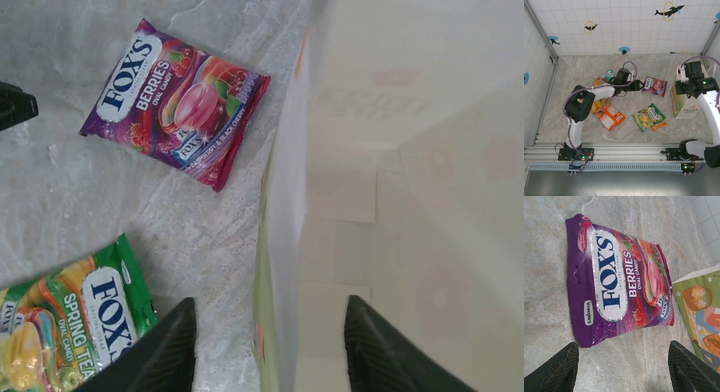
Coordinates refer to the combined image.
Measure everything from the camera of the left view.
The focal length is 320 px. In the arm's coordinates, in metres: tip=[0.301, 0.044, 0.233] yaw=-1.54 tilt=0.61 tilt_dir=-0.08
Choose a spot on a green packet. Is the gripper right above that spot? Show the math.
Green packet: pixel (74, 326)
Going straight down, the gripper lands at: (254, 267)
Gap right in the picture: about -0.154 m
Gap up in the picture: about -0.048 m
Picture right, in the arm's axes = (cos(yaw), sin(yaw)) = (cos(-1.54), sin(-1.54)) = (0.031, -1.000)
Picture up, in the arm's axes = (-sin(yaw), cos(yaw)) = (1.000, 0.031)
Move = gap right * picture right + gap up * picture up = -0.154 * (0.031, -1.000) + (-0.048) * (1.000, 0.031) = (-0.053, 0.153) m
Goal = tip + move = (0.301, 0.044) + (-0.053, 0.153) = (0.248, 0.197) m
Length of the move = sqrt((-0.053)^2 + 0.153^2) = 0.162 m
Lined up (within 0.02 m)? 0.162 >= 0.02, so no
